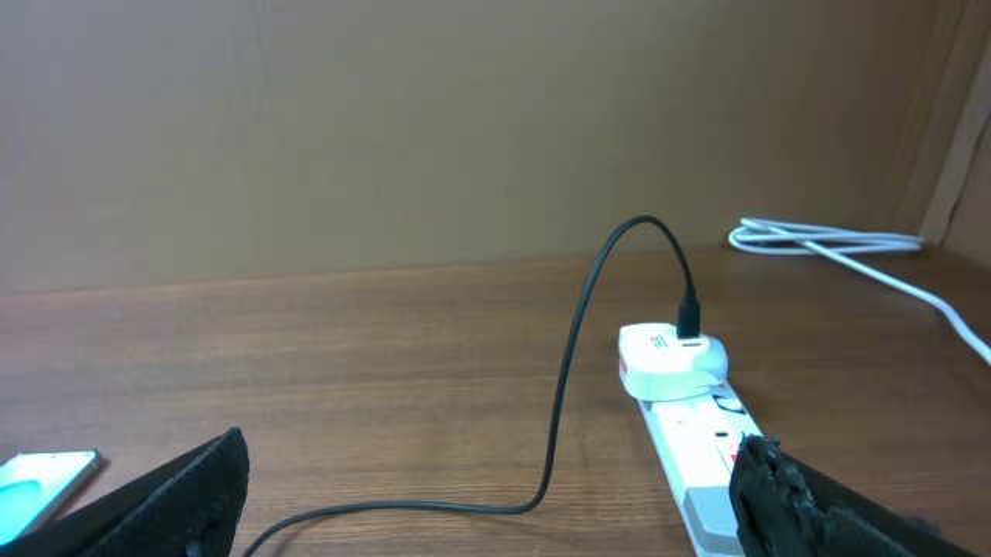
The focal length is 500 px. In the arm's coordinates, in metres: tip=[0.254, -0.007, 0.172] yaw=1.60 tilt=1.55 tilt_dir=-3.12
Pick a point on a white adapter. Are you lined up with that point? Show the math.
White adapter: at (671, 356)
Where the gripper would land if lowered straight down: below the image
Gap right in the image ~ 0.112 m
Gap up in the image ~ 0.207 m
Image right, in the arm's axes = (cos(yaw), sin(yaw)) = (cos(1.60), sin(1.60)) = (-0.029, 1.000)
Image up, in the arm's axes = (-sin(yaw), cos(yaw)) = (-1.000, -0.029)
Move = gap right * image right + gap up * image up = 0.112 * (-0.029, 1.000) + 0.207 * (-1.000, -0.029) = (-0.210, 0.106) m
Goal = tip + move = (0.254, -0.007) + (-0.210, 0.106) = (0.044, 0.099) m
Distance to move = sqrt((-0.210)**2 + 0.106**2) = 0.235 m
Lined up (within 0.02 m)? 0.235 >= 0.02, so no
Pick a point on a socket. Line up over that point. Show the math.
Socket: at (699, 441)
Where the gripper would land if lowered straight down: below the image
Gap right in the image ~ 0.118 m
Gap up in the image ~ 0.162 m
Image right, in the arm's axes = (cos(yaw), sin(yaw)) = (cos(1.60), sin(1.60)) = (-0.029, 1.000)
Image up, in the arm's axes = (-sin(yaw), cos(yaw)) = (-1.000, -0.029)
Move = gap right * image right + gap up * image up = 0.118 * (-0.029, 1.000) + 0.162 * (-1.000, -0.029) = (-0.165, 0.113) m
Goal = tip + move = (0.254, -0.007) + (-0.165, 0.113) = (0.089, 0.106) m
Distance to move = sqrt((-0.165)**2 + 0.113**2) = 0.200 m
Lined up to begin with (within 0.02 m)? 0.200 >= 0.02, so no
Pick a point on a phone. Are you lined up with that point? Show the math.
Phone: at (37, 480)
Where the gripper would land if lowered straight down: below the image
Gap right in the image ~ -0.317 m
Gap up in the image ~ 0.172 m
Image right, in the arm's axes = (cos(yaw), sin(yaw)) = (cos(1.60), sin(1.60)) = (-0.029, 1.000)
Image up, in the arm's axes = (-sin(yaw), cos(yaw)) = (-1.000, -0.029)
Move = gap right * image right + gap up * image up = -0.317 * (-0.029, 1.000) + 0.172 * (-1.000, -0.029) = (-0.163, -0.322) m
Goal = tip + move = (0.254, -0.007) + (-0.163, -0.322) = (0.091, -0.329) m
Distance to move = sqrt((-0.163)**2 + (-0.322)**2) = 0.361 m
Lined up (within 0.02 m)? 0.361 >= 0.02, so no
